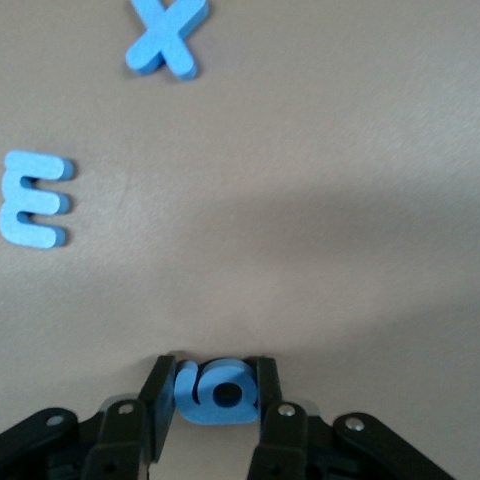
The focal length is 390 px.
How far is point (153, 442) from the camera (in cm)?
12.3
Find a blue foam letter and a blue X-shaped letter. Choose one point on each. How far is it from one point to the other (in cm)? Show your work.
Blue foam letter: at (24, 200), depth ≈ 15.1 cm
Blue X-shaped letter: at (162, 44), depth ≈ 14.6 cm
Difference across the image ≈ 8.1 cm
Depth difference = 15.1 − 14.6 = 0.5 cm
Straight-line distance = √(difference across the image² + depth difference²) = √(8.1² + 0.5²) = 8.1 cm
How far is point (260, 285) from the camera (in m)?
0.159
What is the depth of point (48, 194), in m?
0.151
